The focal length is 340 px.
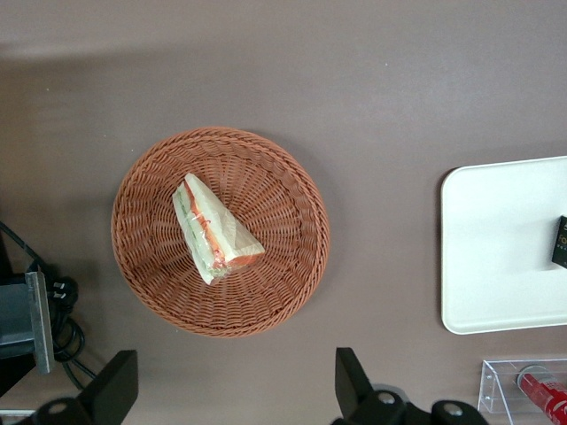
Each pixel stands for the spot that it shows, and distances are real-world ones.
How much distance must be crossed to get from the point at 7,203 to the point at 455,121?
0.663m

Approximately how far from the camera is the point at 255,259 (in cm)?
51.2

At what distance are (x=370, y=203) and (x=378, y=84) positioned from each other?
165 mm

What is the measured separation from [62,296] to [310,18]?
53.5 centimetres

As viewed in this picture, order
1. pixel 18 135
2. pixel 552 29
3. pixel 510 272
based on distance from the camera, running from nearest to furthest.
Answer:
pixel 552 29 → pixel 18 135 → pixel 510 272

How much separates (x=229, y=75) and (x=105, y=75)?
17.1 centimetres

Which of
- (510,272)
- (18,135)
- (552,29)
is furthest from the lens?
(510,272)

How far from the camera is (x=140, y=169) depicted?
0.438 m

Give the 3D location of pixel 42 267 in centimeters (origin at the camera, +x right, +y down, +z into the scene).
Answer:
(-37.5, 7.9, 52.6)

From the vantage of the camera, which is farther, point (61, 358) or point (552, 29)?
point (61, 358)

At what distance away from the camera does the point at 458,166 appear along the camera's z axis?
49.0 cm

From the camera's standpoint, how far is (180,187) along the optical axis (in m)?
0.472

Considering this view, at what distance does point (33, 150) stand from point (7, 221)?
0.395 feet

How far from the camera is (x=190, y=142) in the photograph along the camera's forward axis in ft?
1.414

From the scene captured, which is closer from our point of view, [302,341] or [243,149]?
[243,149]

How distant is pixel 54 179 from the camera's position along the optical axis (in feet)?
1.643

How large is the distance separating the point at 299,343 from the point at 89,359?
34.9cm

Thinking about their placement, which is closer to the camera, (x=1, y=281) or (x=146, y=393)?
(x=1, y=281)

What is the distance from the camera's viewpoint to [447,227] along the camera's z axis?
1.663 ft

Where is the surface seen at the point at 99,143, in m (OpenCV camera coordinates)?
(-0.267, -0.105, 0.489)

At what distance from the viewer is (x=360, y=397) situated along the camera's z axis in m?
0.105

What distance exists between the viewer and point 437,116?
1.559 ft

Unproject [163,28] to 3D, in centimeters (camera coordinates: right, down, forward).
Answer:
(-16.3, -25.1, 45.5)
